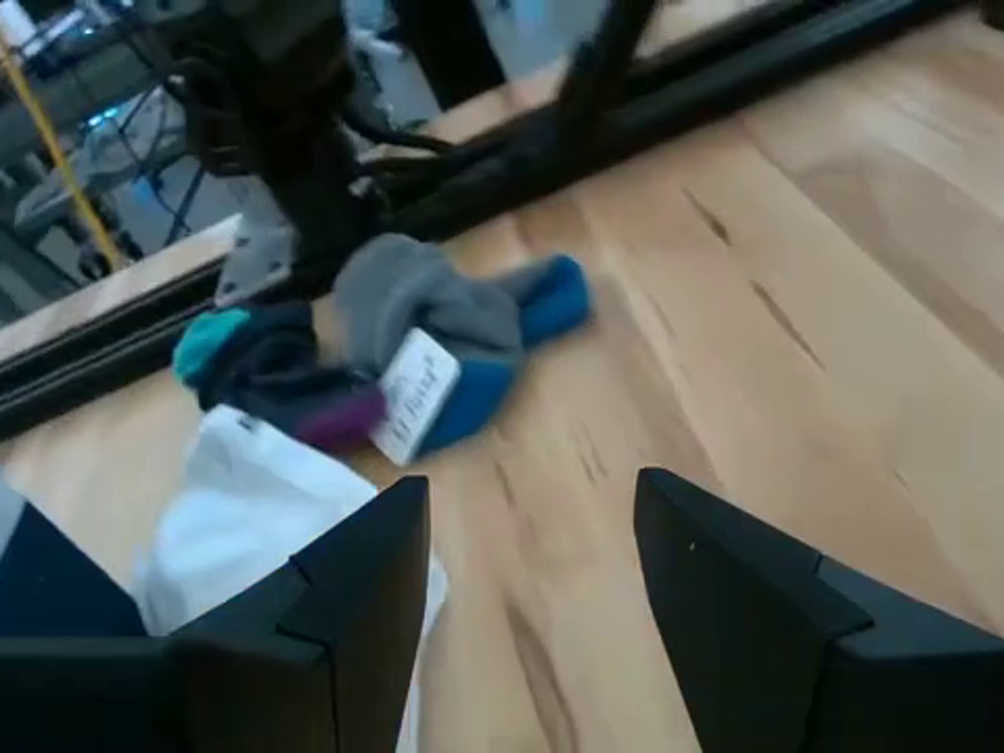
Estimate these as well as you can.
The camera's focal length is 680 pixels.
Question: Tell me the distance from the camera to the white tag.
Answer: roughly 0.274 m

Question: How long is the white tag, as best you can tell?
Answer: roughly 0.049 m

Question: How far away from the viewer does the white garment @ (270, 492) sit?
Answer: roughly 0.237 m

